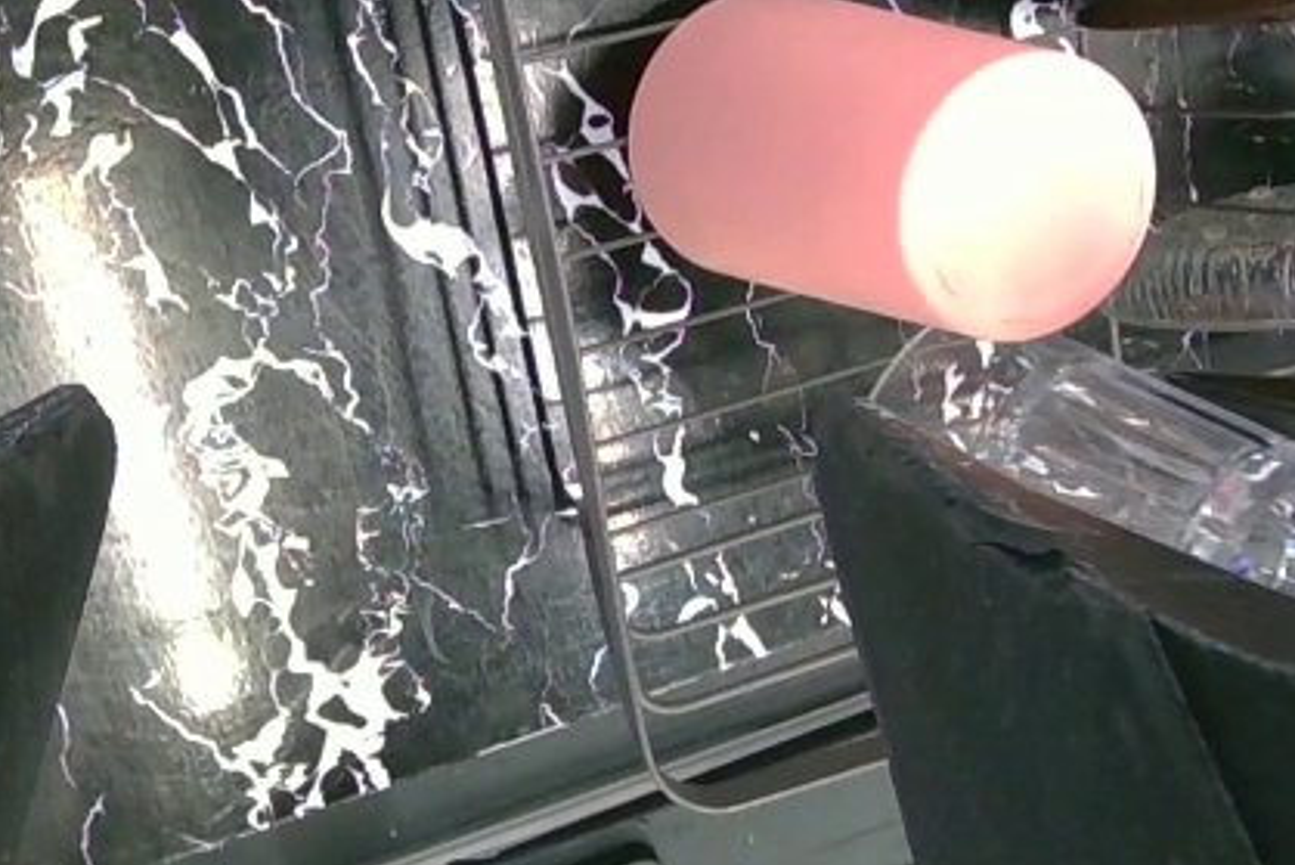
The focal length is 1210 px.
- Jaw opening for the pink cup?
- 6.4 centimeters
